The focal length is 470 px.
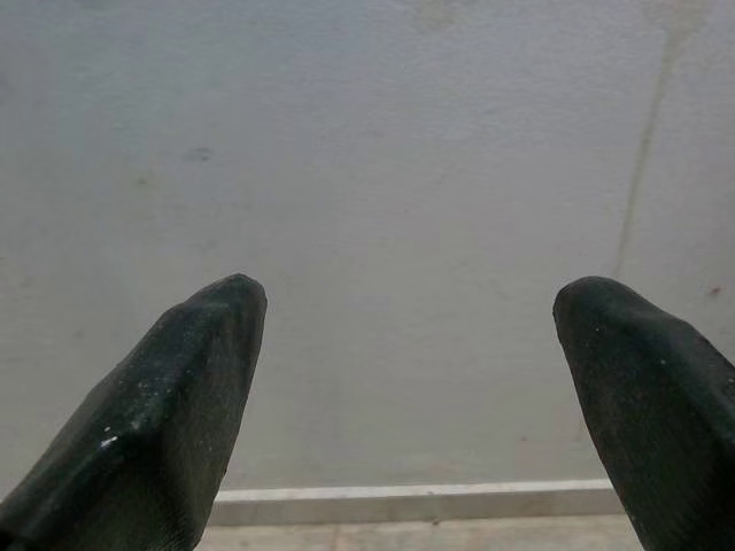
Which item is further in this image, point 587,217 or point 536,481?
point 536,481

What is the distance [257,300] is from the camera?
9.6 cm

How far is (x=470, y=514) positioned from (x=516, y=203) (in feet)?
1.936

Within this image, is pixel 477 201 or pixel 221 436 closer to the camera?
pixel 221 436

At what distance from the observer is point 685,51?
440 millimetres

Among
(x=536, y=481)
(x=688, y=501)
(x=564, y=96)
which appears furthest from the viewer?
(x=536, y=481)

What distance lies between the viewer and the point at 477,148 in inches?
19.05

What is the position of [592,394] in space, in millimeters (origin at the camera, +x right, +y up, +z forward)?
(41, -23, 86)

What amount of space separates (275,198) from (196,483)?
0.456 meters

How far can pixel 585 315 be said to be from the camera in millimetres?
88

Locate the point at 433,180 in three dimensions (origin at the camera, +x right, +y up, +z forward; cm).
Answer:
(6.9, 9.9, 50.1)

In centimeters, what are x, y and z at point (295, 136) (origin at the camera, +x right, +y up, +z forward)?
(-7.6, 13.8, 46.9)

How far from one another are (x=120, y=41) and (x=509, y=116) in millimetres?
379

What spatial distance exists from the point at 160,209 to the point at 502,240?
391 mm

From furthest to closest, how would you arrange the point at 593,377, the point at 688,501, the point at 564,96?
the point at 564,96
the point at 593,377
the point at 688,501

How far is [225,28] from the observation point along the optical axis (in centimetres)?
41.7

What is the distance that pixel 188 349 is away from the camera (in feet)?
0.219

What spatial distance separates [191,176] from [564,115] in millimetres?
393

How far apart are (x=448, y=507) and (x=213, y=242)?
61.9cm

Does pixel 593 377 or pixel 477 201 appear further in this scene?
pixel 477 201

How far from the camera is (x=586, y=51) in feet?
1.442

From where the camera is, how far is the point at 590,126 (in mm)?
477

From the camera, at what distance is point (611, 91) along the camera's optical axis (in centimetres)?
45.9
